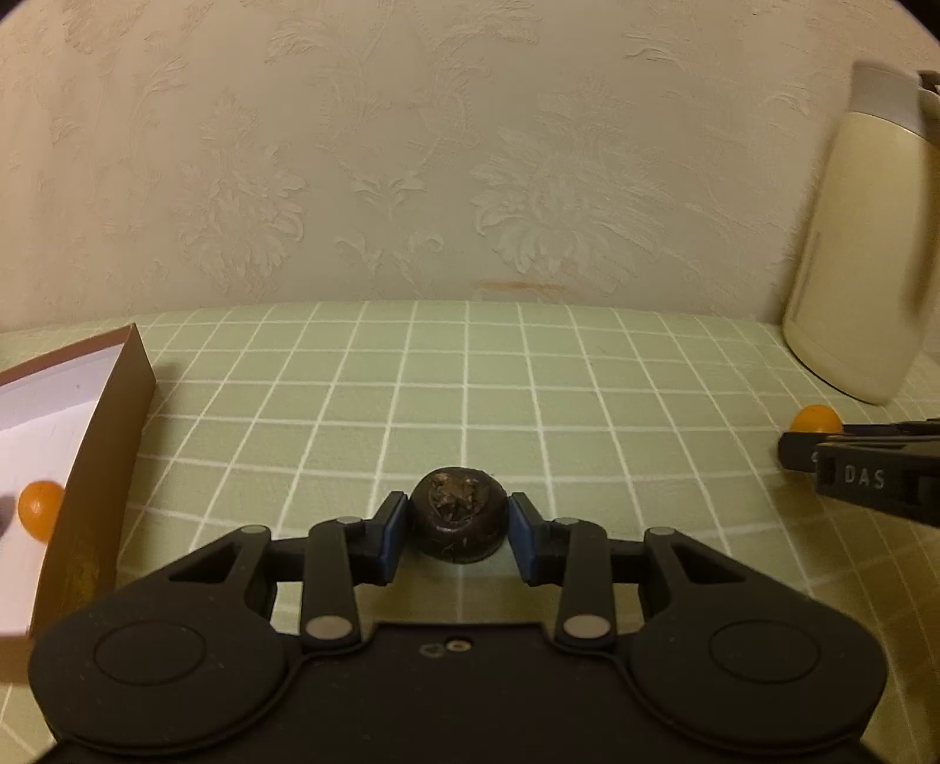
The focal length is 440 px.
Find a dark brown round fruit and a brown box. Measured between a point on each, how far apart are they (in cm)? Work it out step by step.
Dark brown round fruit: pixel (459, 520), depth ≈ 13.8 cm
Brown box: pixel (100, 471), depth ≈ 15.2 cm
Difference across the image ≈ 16.8 cm
Depth difference = 15.2 - 13.8 = 1.4 cm
Total distance = sqrt(difference across the image^2 + depth difference^2) = sqrt(16.8^2 + 1.4^2) = 16.9 cm
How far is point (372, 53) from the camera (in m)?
0.232
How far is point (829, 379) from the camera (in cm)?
24.5
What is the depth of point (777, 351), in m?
0.283
